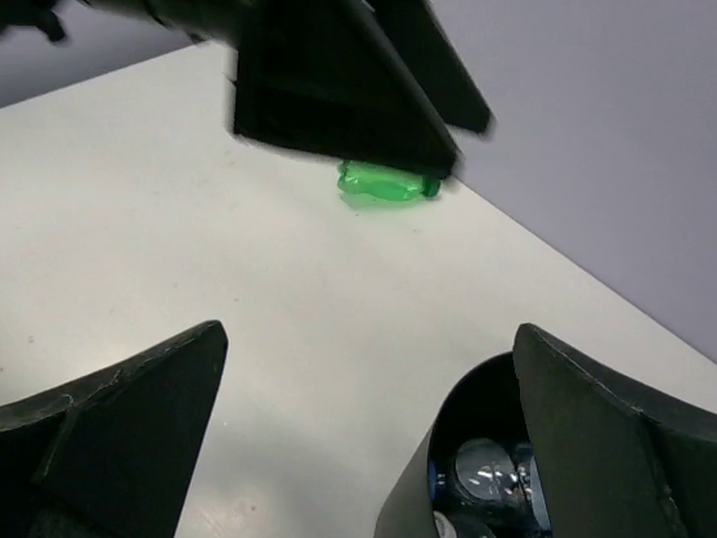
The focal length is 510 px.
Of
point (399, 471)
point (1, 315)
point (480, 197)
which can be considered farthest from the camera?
point (480, 197)

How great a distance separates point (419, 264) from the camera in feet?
2.338

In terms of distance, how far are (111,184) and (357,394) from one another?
0.458 meters

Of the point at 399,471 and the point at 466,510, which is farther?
the point at 399,471

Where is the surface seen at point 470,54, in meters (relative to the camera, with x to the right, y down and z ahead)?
(0.157, -0.300, 0.698)

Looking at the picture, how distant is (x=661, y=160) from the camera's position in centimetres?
59.0

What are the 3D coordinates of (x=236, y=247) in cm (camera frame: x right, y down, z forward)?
(-16.4, -2.8, 69.0)

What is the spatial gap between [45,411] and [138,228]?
0.653 meters

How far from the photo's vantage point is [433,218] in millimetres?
771

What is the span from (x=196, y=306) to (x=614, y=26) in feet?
1.930

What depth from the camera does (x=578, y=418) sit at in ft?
0.313

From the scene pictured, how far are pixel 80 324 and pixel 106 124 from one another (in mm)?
361

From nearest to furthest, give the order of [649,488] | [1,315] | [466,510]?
[649,488]
[466,510]
[1,315]

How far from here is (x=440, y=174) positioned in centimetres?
18.4

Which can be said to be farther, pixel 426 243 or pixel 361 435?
pixel 426 243

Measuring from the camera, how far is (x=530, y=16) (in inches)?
24.05

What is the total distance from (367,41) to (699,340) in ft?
2.362

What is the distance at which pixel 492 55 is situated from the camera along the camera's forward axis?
67.5 centimetres

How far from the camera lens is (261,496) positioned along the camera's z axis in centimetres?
50.7

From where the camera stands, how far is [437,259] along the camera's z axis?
722mm

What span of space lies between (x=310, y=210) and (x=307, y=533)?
429mm

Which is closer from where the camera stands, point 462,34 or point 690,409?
point 690,409

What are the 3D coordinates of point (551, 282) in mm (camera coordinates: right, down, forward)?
(283, 20, 724)
